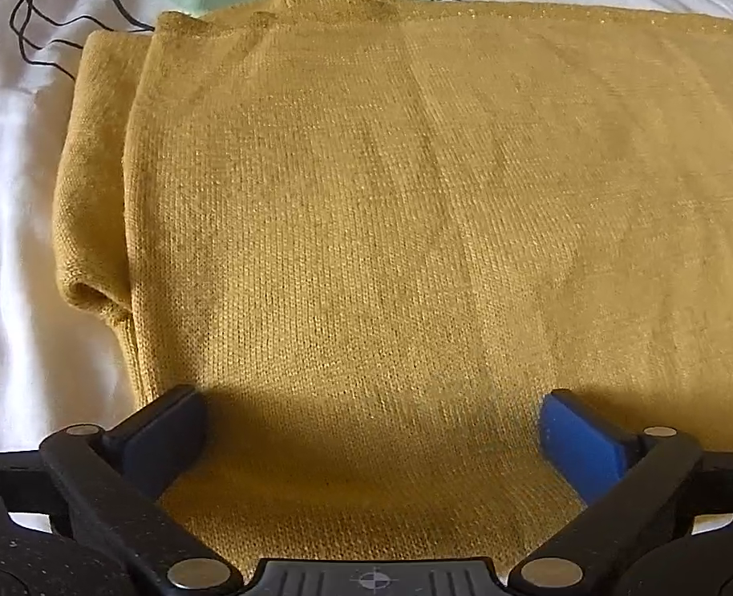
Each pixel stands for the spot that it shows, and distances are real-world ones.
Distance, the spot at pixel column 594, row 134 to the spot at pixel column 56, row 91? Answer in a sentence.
The 3D distance between the spot at pixel column 594, row 134 and the spot at pixel column 56, row 91 comes to 0.198 m.
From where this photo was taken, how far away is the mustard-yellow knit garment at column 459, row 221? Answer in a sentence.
Seen from the camera, the mustard-yellow knit garment at column 459, row 221 lies at a depth of 0.167 m.
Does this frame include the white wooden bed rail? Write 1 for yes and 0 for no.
0
